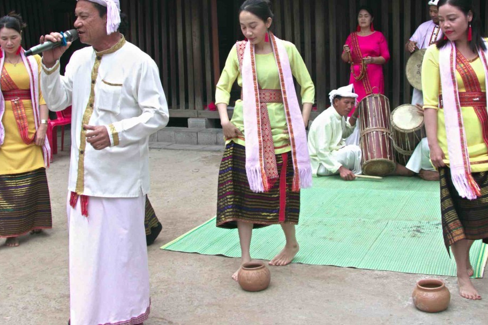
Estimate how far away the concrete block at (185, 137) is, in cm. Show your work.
Opposite edges: (174, 136), (197, 136)
Actual size ≈ 34.6 cm
Size in pixels = 197 - 174 = 23 px
Focal length ≈ 610 px
Distance from the camera = focal length × actual size / size in pixels = 610 × 34.6 / 23 = 917.7 cm
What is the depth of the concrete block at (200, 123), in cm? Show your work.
Opposite edges: (187, 123), (212, 123)
Actual size ≈ 37.6 cm
Size in pixels = 212 - 187 = 25 px
Distance from the camera = focal length × actual size / size in pixels = 610 × 37.6 / 25 = 917.4 cm
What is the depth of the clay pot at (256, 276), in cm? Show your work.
Opposite edges: (237, 276), (270, 276)
Actual size ≈ 20.0 cm
Size in pixels = 270 - 237 = 33 px
Distance from the camera = focal length × actual size / size in pixels = 610 × 20.0 / 33 = 369.7 cm
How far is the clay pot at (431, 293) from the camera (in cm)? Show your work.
Opposite edges: (411, 295), (450, 295)
Actual size ≈ 20.7 cm
Size in pixels = 450 - 411 = 39 px
Distance from the camera = focal length × actual size / size in pixels = 610 × 20.7 / 39 = 323.8 cm
